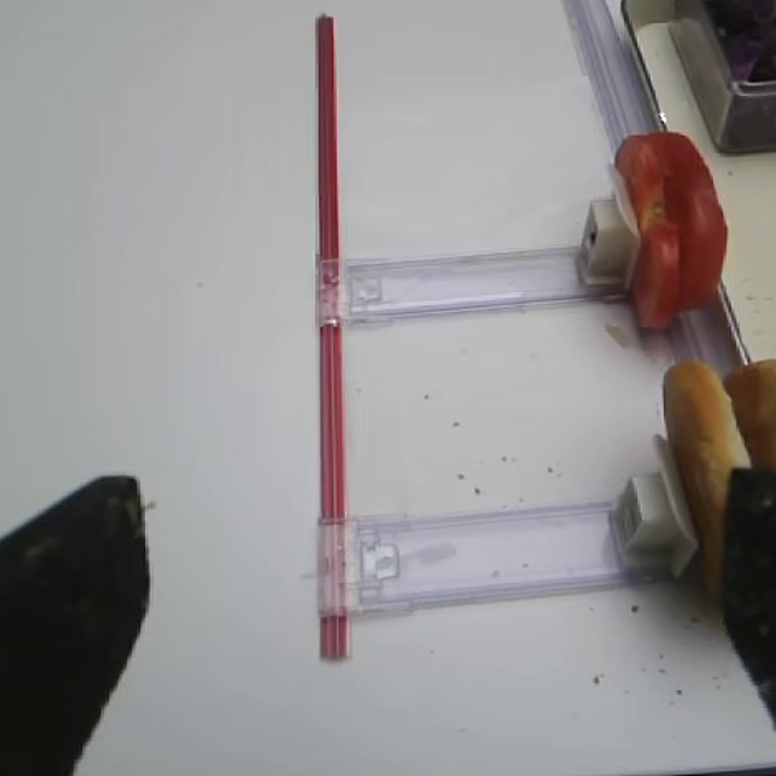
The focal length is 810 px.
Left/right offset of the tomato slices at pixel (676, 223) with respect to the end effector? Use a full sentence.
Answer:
To be in line with the tomato slices at pixel (676, 223), the fingertips should slide 10.8cm right.
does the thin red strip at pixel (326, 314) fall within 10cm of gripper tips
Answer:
No.
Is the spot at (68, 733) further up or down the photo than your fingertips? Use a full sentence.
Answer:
In the photo, the spot at (68, 733) appears further down.
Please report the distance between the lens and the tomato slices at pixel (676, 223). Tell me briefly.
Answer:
The depth of the tomato slices at pixel (676, 223) is 34.9cm.
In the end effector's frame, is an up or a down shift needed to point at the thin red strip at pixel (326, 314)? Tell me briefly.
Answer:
Go down.
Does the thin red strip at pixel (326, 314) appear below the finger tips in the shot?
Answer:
No.
